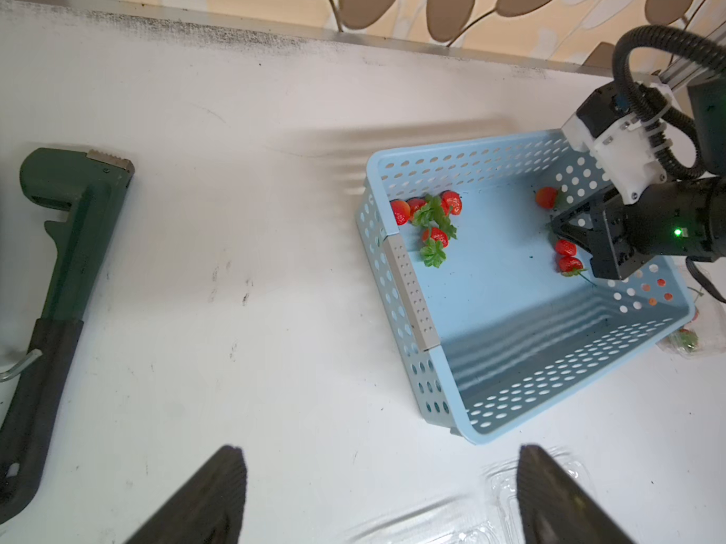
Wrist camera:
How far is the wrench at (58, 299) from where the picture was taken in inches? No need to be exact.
~10 inches
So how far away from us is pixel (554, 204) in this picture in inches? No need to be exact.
~17 inches
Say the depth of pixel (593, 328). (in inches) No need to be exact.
~15 inches
